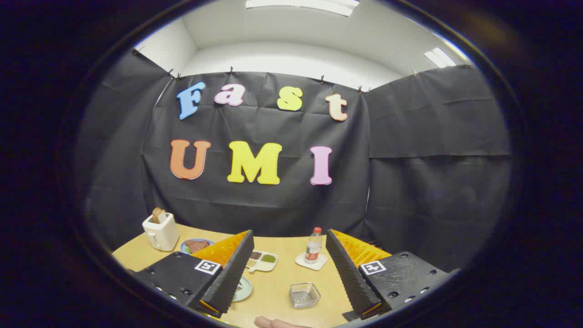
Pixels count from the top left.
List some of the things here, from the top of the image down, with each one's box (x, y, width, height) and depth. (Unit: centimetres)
black curtain: [143, 72, 226, 164], 102.6 cm
colorful foam letter: [177, 82, 28, 38], 80.0 cm
colorful foam letter: [215, 84, 30, 22], 88.7 cm
colorful foam letter: [277, 86, 26, 25], 100.5 cm
colorful foam letter: [325, 94, 23, 27], 108.1 cm
colorful foam letter: [170, 139, 41, 40], 78.8 cm
colorful foam letter: [227, 141, 55, 43], 97.1 cm
colorful foam letter: [310, 146, 22, 39], 104.3 cm
plastic bottle: [304, 227, 18, 37], 52.5 cm
meat: [185, 241, 25, 13], 46.6 cm
white square coaster: [295, 252, 33, 19], 55.8 cm

